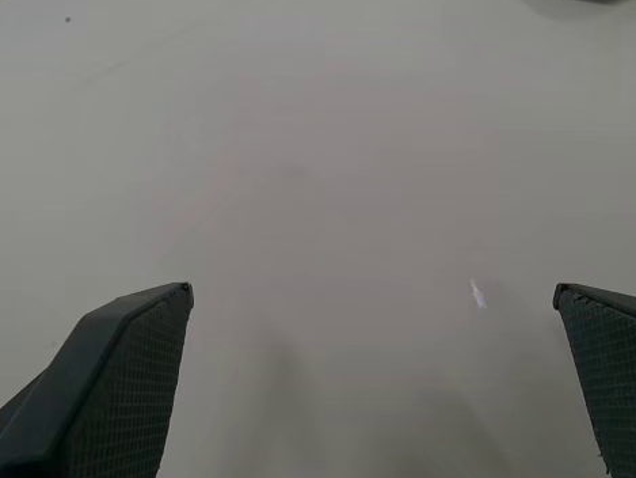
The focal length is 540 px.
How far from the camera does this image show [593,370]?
8.8cm

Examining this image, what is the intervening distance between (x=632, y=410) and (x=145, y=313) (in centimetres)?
7.2

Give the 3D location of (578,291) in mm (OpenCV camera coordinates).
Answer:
(46, 9, 95)

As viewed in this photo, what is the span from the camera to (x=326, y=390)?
0.108 metres

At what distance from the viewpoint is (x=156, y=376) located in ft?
0.271

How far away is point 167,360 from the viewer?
3.48 inches

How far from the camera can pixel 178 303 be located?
0.095 m

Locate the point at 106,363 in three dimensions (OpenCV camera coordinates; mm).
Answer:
(-26, 15, 66)

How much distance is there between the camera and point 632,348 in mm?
76

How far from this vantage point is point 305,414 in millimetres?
104

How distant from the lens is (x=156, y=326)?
0.083 metres

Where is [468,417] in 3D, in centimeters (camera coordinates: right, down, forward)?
(2.5, 3.0, 8.9)

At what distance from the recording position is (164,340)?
0.286 ft
